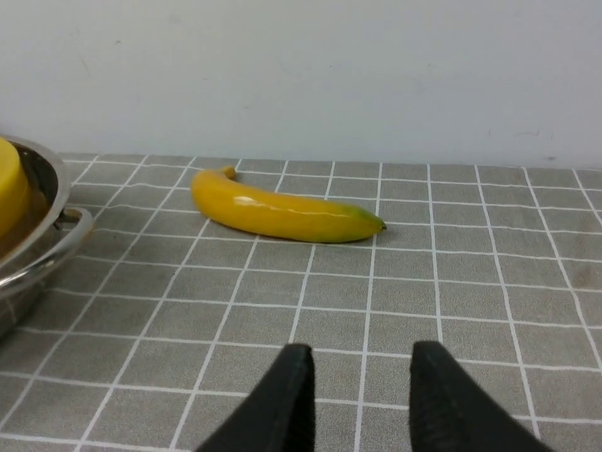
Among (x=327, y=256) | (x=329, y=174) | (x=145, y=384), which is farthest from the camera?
(x=329, y=174)

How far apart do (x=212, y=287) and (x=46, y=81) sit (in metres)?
0.309

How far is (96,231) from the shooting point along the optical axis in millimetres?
470

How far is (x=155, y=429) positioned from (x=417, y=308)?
17.5 cm

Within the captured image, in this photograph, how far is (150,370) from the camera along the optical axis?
336mm

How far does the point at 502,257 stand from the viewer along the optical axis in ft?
1.356

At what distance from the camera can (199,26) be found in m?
0.519

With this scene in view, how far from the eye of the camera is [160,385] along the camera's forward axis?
1.066 ft

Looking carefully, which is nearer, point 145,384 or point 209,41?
point 145,384

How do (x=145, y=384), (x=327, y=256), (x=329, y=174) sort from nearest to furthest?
(x=145, y=384), (x=327, y=256), (x=329, y=174)

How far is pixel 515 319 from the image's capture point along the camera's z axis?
0.356 m

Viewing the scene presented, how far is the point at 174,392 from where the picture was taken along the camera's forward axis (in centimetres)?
32.1

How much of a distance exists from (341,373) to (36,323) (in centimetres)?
19.8

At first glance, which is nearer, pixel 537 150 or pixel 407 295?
pixel 407 295

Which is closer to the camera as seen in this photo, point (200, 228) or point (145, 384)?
point (145, 384)

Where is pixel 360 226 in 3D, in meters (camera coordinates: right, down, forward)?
(0.045, 0.000, 0.429)

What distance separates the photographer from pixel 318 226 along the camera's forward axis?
42.9 centimetres

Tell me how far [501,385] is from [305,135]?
32.8 cm

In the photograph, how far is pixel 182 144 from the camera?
0.589m

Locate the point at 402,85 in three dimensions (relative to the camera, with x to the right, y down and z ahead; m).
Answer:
(0.094, -0.130, 0.522)

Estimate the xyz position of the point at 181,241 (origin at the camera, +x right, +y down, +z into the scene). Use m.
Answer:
(-0.093, 0.012, 0.452)

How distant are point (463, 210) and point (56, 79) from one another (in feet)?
1.320
